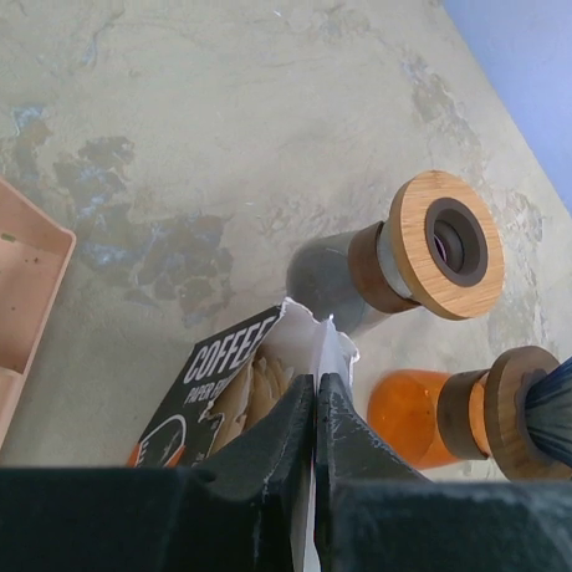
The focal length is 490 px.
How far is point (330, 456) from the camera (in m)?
0.084
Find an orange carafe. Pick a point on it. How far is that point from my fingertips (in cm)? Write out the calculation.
Where the fingertips would meet: at (317, 384), depth: about 14.8 cm
Orange carafe: at (405, 407), depth: about 39.3 cm
Ahead = object depth - fingertip depth = 39.3 - 14.8 = 24.5 cm
Right of the fingertips: about 5.8 cm
Down from the fingertips: about 6.0 cm
Total distance = sqrt(ahead^2 + right^2 + down^2) = sqrt(24.5^2 + 5.8^2 + 6.0^2) = 25.9 cm
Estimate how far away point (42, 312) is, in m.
0.276
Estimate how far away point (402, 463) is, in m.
0.081
